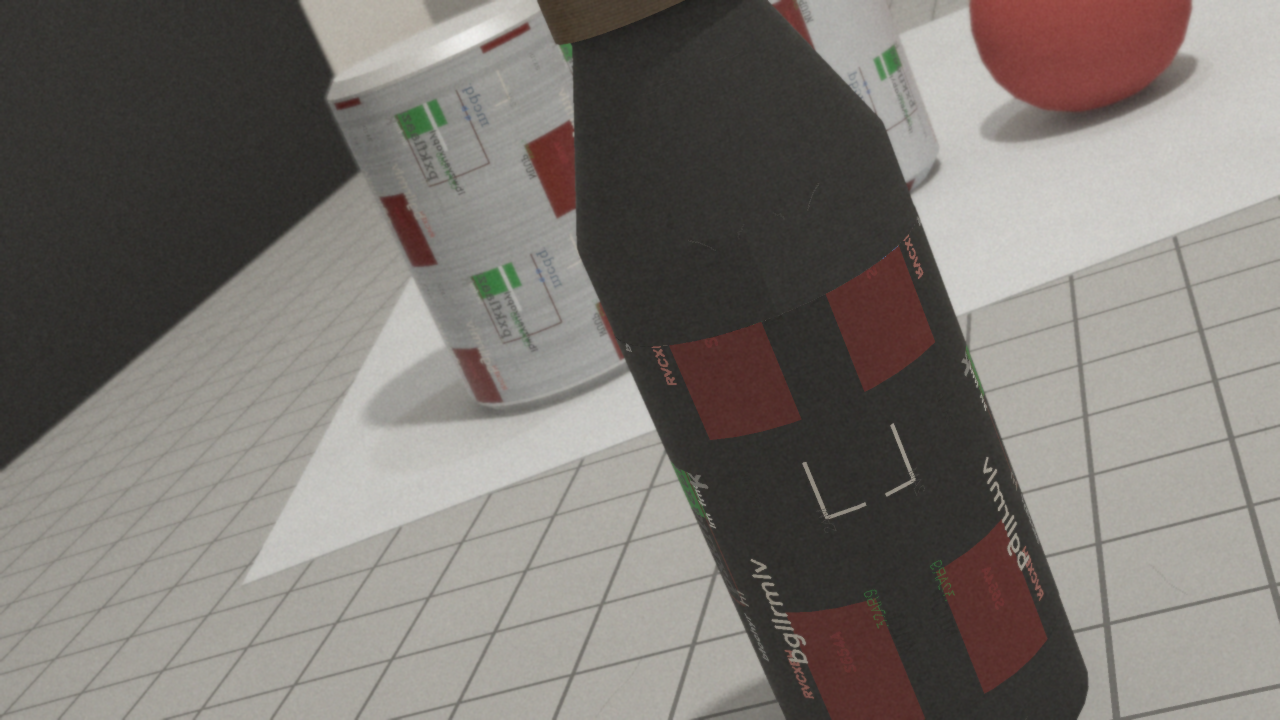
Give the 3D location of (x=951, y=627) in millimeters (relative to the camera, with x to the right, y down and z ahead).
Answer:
(45, 39, 234)

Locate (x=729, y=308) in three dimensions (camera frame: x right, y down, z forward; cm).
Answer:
(1.2, -0.7, 21.8)

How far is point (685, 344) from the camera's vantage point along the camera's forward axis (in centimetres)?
22.3

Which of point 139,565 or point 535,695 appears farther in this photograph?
point 139,565

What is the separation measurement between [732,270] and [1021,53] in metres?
0.329

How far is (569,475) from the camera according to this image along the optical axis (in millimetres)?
429

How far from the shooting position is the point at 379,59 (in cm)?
48.3

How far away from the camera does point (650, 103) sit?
0.711 feet

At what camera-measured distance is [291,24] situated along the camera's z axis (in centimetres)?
137.0

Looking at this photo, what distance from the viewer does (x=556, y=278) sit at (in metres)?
0.471

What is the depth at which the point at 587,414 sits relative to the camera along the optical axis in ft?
1.527

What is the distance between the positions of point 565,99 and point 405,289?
26.0 centimetres

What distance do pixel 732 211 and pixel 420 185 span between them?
0.862 feet

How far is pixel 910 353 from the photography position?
22.6 centimetres

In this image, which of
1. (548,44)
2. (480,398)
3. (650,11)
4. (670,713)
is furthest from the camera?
(480,398)

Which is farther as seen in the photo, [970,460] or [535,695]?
[535,695]

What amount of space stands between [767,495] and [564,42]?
0.069 meters
